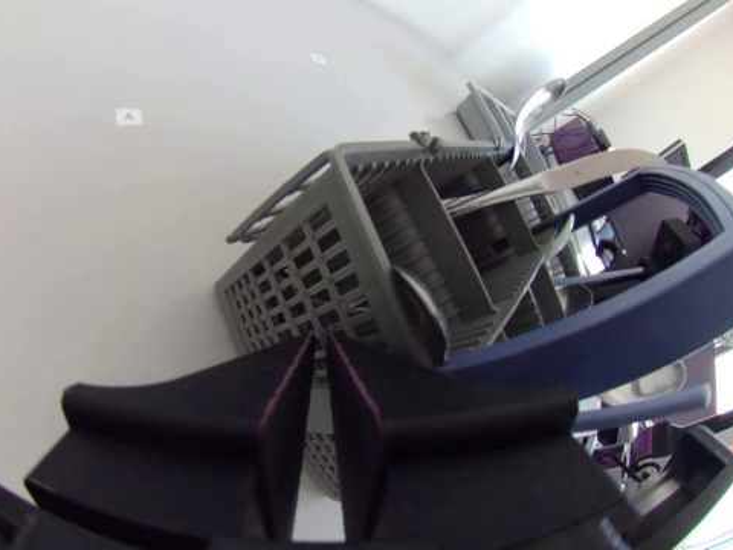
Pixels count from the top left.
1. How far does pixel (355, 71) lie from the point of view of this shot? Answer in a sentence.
Its depth is about 36.4 centimeters.
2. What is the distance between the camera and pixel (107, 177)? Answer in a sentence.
It's about 14.5 centimeters away.
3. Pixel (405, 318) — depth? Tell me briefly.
Maybe 9.4 centimeters.
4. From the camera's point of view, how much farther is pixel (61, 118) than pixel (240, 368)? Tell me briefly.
6.5 centimeters.
